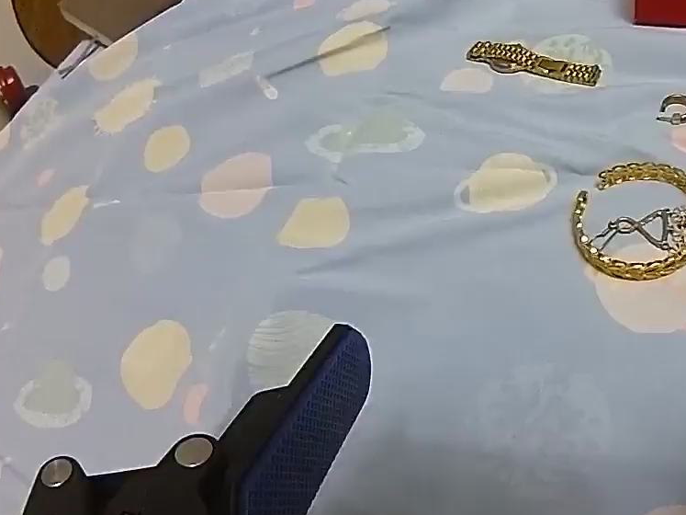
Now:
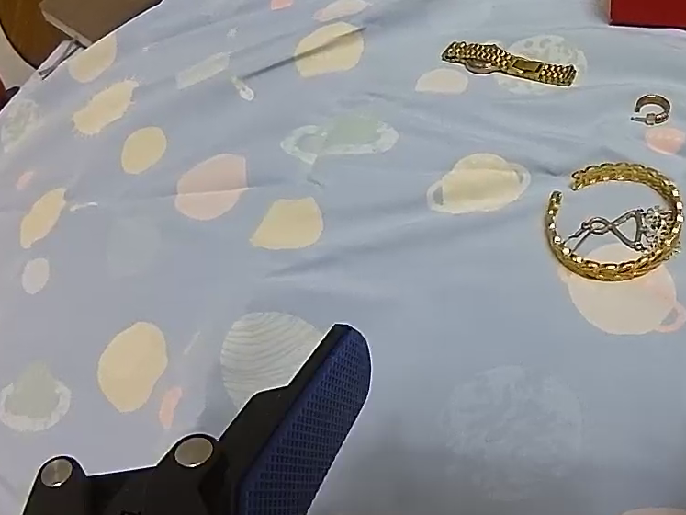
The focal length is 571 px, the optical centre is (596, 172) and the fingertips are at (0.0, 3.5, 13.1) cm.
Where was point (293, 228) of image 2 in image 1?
[320, 226]
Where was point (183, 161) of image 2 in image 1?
[206, 160]
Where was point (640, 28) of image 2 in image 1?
[664, 28]
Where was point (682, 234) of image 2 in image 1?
out of view
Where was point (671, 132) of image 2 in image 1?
out of view
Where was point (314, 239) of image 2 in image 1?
[341, 238]
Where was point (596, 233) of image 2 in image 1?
[623, 233]
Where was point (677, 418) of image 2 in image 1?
out of view
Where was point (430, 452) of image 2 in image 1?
[458, 449]
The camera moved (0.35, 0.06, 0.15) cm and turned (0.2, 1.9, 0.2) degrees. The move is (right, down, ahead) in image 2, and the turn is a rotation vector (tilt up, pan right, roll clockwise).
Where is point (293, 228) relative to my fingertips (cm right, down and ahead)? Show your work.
Same point in image 1: (320, 226)
Lens distortion: too large to triangulate
Depth by eye ≈ 21.5 cm
Right of the camera ≈ -12.8 cm
Down from the camera ≈ 2.3 cm
From the fingertips = (right, down, depth) − fingertips = (-12.8, 2.3, 21.5) − (0.0, 3.5, 13.1) = (-12.8, -1.2, 8.4) cm
Between the fingers? no
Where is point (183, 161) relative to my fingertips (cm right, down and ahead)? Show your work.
Same point in image 1: (206, 160)
Lens distortion: too large to triangulate
Depth by eye ≈ 25.7 cm
Right of the camera ≈ -23.1 cm
Down from the camera ≈ -0.6 cm
From the fingertips = (right, down, depth) − fingertips = (-23.1, -0.6, 25.7) − (0.0, 3.5, 13.1) = (-23.1, -4.1, 12.6) cm
Between the fingers? no
